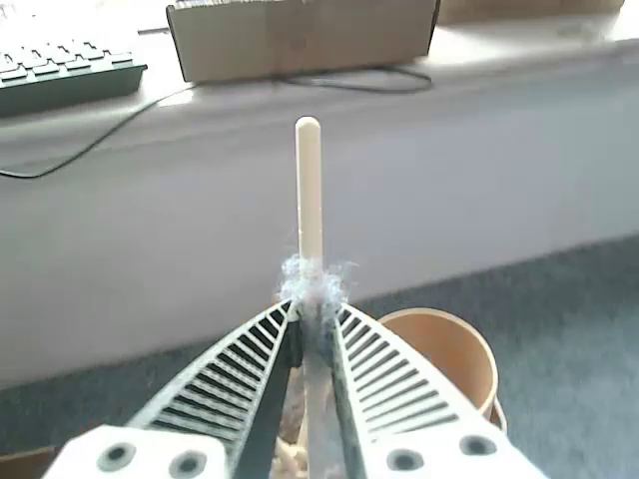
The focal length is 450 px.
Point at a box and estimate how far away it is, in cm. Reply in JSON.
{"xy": [301, 34], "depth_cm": 30.8}
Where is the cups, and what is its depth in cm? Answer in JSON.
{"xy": [446, 351], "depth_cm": 26.9}
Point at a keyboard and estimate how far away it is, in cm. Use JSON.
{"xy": [60, 68], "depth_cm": 29.4}
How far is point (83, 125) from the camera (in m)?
0.301
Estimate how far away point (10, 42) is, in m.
0.333
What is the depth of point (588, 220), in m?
0.558
